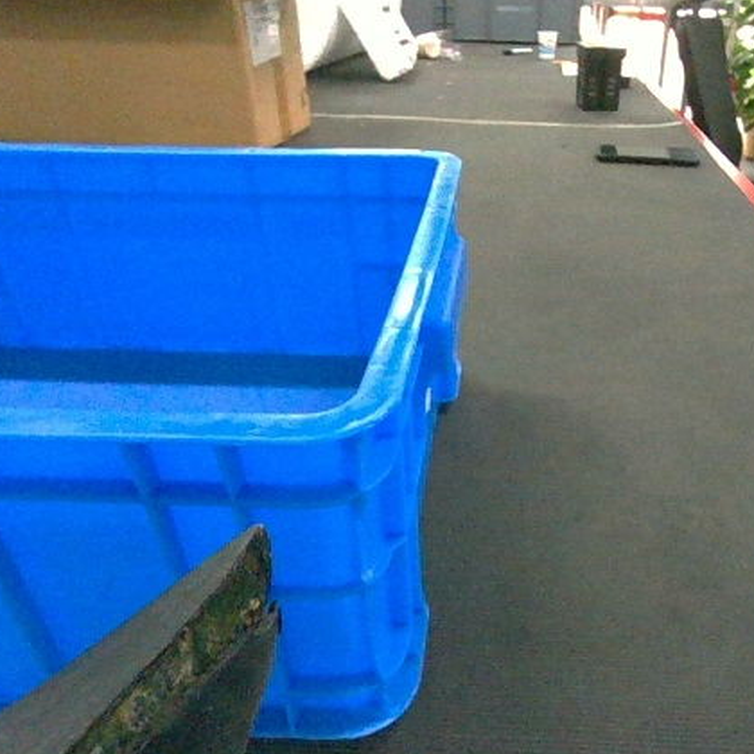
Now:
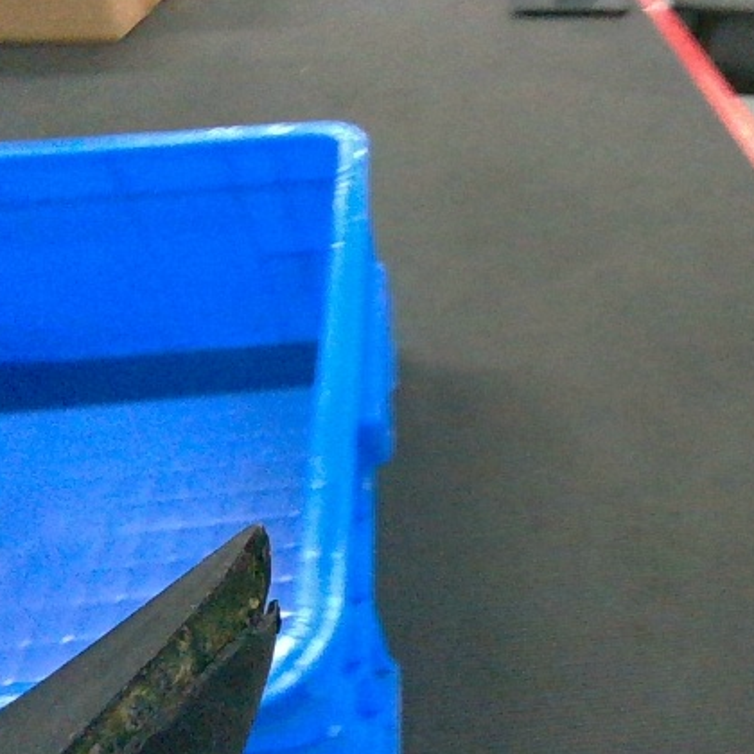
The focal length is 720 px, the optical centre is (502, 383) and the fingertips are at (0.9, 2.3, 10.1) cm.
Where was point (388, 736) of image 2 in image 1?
[411, 665]
